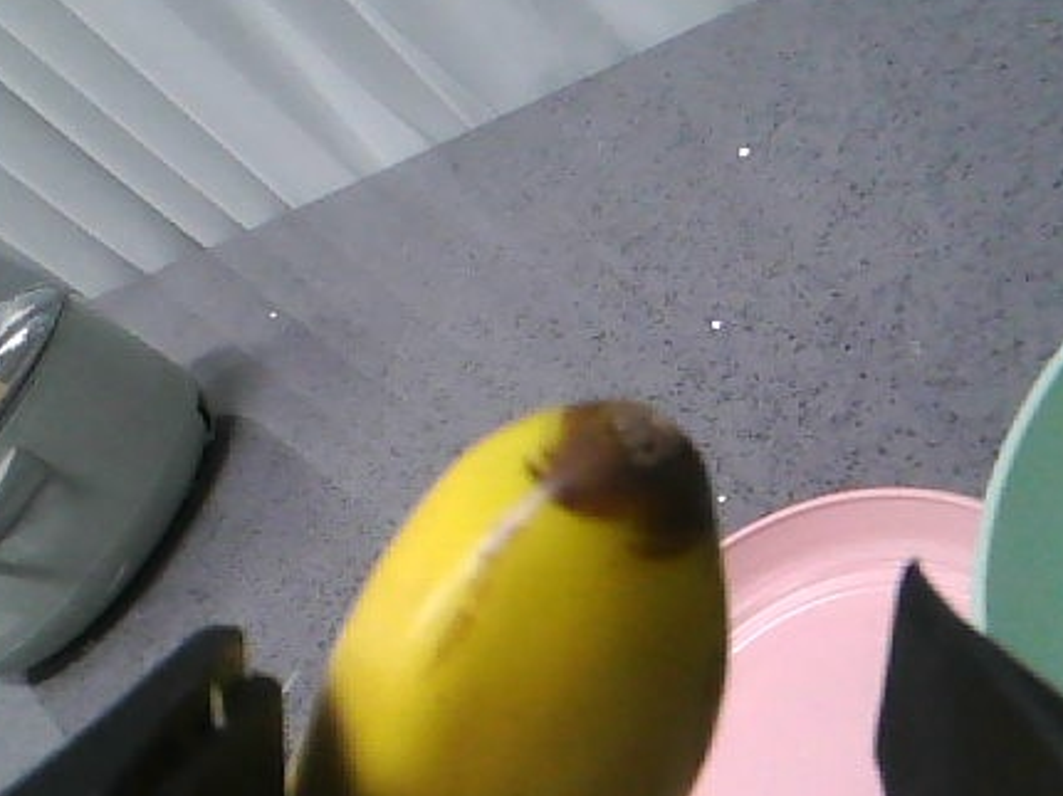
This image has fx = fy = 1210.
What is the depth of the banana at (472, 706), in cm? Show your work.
Actual size ≈ 3.4 cm
Edge pixels: (332, 660), (694, 780)
Apparent size = √((694 − 332)² + (780 − 660)²) = 381 px
Depth = focal length × actual size ÷ apparent size = 1210 × 3.4 ÷ 381 = 10.8 cm
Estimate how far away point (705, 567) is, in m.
0.104
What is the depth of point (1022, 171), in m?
0.470
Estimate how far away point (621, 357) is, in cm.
58.1
